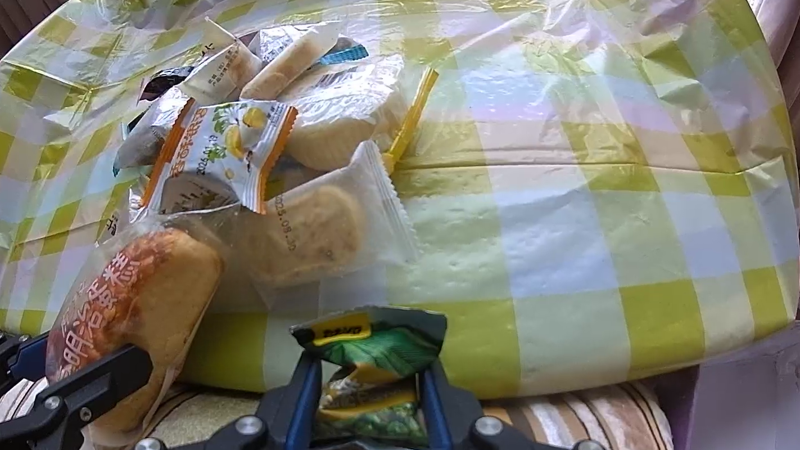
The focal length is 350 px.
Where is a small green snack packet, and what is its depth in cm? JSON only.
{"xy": [379, 348], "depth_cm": 10.2}
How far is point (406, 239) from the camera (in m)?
0.13
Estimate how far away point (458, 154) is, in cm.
17.8
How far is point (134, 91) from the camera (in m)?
0.30
